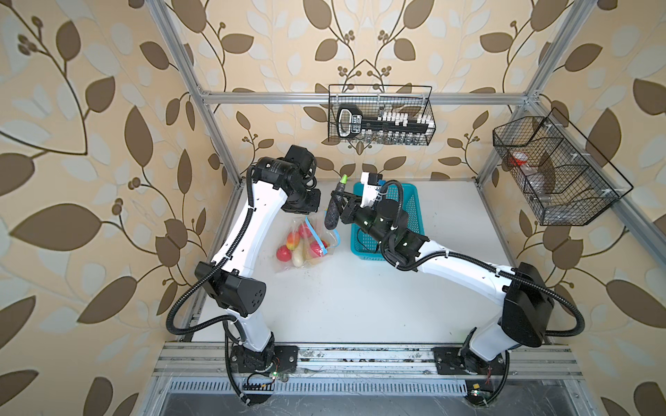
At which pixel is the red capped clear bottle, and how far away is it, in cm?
(518, 159), 82.0 cm
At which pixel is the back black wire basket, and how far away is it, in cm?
(377, 114), 81.2 cm
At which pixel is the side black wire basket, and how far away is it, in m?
(564, 180), 0.745 m
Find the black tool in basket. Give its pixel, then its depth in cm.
(349, 118), 83.6 cm
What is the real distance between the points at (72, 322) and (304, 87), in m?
0.880
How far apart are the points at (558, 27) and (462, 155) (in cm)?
50.4
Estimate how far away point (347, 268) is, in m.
0.938
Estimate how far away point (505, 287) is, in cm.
44.6
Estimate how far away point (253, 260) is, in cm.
45.4
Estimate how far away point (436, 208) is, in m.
1.139
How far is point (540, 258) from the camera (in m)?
0.890
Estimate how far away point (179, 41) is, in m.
0.809
